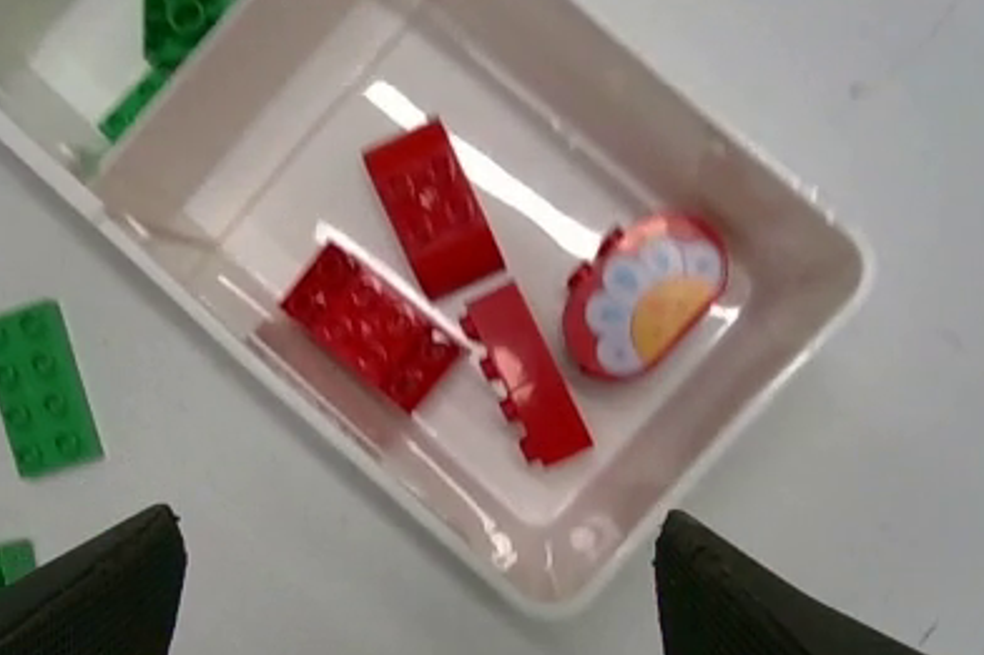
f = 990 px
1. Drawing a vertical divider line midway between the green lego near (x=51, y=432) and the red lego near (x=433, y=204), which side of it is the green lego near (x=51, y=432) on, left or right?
Left.
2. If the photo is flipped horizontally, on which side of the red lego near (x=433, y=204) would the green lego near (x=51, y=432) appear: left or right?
Right.
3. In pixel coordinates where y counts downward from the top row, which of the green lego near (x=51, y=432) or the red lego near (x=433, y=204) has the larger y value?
The green lego.
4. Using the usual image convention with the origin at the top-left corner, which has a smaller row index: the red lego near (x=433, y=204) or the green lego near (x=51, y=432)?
The red lego.
